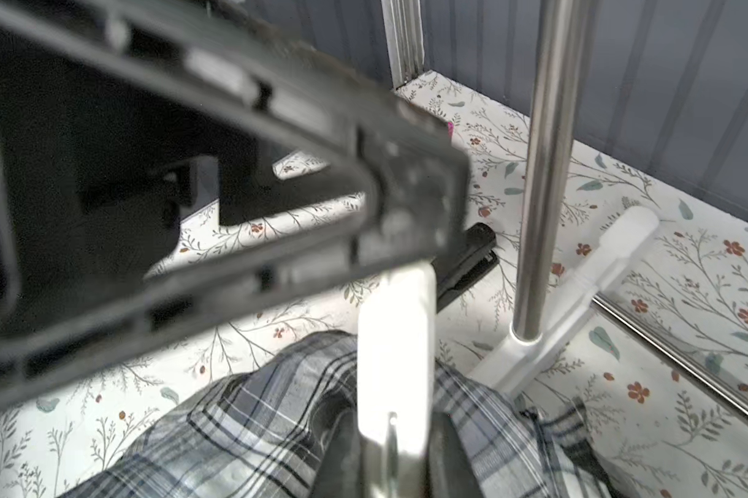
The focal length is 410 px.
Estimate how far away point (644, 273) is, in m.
0.417
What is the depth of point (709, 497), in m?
0.295
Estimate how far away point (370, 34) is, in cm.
70.3
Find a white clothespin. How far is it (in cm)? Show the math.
Location: (400, 494)
Opposite edges: (356, 406), (431, 408)
Apparent span = sqrt((431 - 356)**2 + (408 - 406)**2) = 75 px
Physical span ~ 1.5 cm
Distance = focal length * physical span / apparent span = 410 * 1.5 / 75 = 8.2 cm
